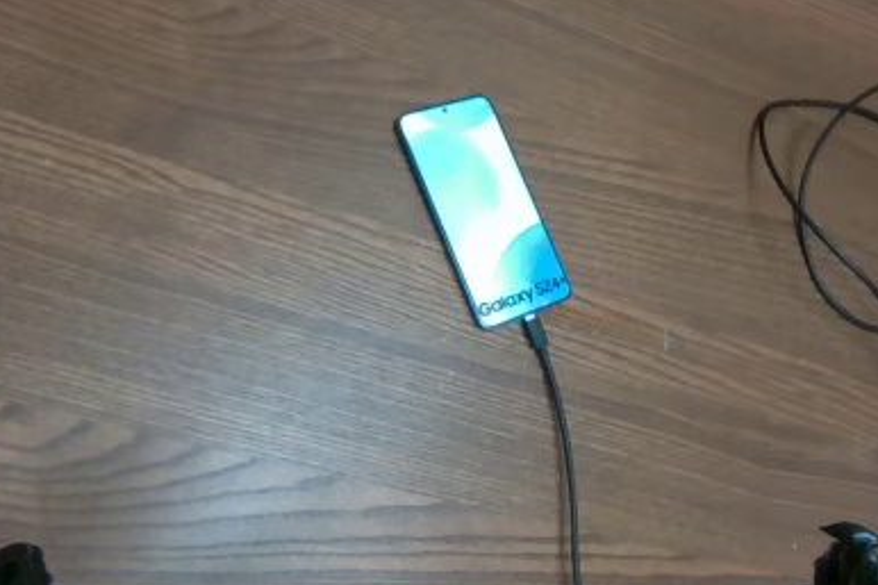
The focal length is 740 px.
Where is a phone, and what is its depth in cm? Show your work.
Location: (451, 133)
Edge pixels: (440, 105), (527, 312)
Apparent size = sqrt((527 - 440)**2 + (312 - 105)**2) = 225 px
Actual size ~ 15.5 cm
Depth = focal length * actual size / apparent size = 740 * 15.5 / 225 = 51.0 cm
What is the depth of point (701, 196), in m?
0.575
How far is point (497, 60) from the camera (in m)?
0.543
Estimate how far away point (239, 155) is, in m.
0.465
